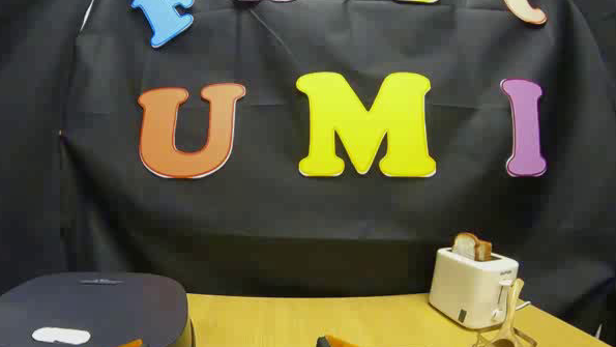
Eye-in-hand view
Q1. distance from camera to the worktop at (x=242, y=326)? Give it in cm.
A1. About 57 centimeters

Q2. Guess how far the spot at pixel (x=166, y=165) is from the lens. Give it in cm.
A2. About 78 centimeters

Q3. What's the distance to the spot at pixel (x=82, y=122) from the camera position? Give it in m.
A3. About 0.79 meters

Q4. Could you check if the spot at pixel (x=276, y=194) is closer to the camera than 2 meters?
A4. Yes

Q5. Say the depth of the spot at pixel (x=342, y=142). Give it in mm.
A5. About 757 millimeters

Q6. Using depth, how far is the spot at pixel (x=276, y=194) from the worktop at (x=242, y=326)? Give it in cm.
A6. About 35 centimeters

